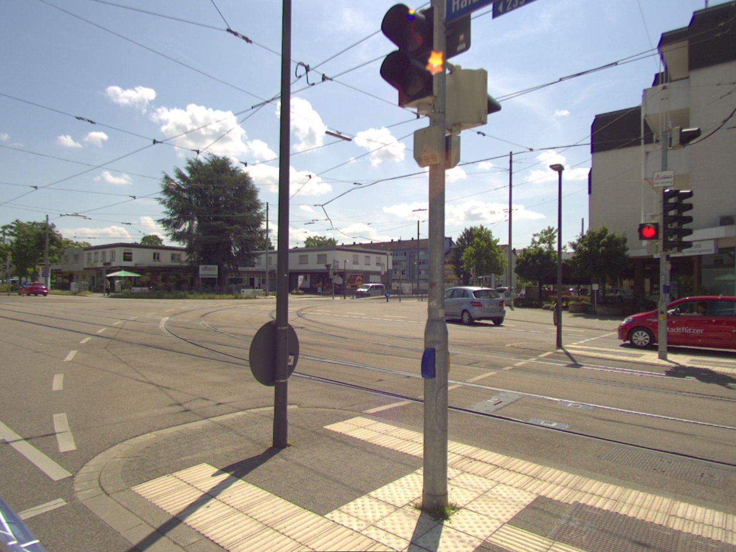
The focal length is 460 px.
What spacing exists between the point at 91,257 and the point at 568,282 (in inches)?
2708

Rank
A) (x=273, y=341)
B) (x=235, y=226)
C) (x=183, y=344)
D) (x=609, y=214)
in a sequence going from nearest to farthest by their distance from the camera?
(x=183, y=344) → (x=273, y=341) → (x=609, y=214) → (x=235, y=226)

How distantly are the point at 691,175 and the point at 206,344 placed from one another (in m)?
21.3

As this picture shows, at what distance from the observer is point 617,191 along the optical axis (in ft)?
96.4

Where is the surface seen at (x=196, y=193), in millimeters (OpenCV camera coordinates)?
(-22323, -10387, 59116)

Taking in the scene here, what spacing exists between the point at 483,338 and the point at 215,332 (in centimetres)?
824

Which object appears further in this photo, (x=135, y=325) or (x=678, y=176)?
(x=678, y=176)

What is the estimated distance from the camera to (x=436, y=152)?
2932 mm

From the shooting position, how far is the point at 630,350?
11.5 meters

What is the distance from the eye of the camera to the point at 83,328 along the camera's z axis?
49.8 ft

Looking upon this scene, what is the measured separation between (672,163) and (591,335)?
9717 mm

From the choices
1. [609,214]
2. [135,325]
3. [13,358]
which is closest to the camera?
[13,358]

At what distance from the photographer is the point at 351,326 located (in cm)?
1699

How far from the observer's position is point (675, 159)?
1998cm

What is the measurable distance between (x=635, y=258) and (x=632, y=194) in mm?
3851

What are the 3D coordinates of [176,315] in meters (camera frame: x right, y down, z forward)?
(-9.24, 1.86, 21.93)

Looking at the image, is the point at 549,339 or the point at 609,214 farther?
the point at 609,214

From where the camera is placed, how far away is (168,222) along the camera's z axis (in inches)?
2329

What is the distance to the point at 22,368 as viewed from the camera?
773 cm

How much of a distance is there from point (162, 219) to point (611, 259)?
52721 mm

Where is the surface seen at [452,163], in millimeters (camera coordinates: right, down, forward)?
(557, -726, 3048)

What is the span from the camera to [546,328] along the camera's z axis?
18387mm
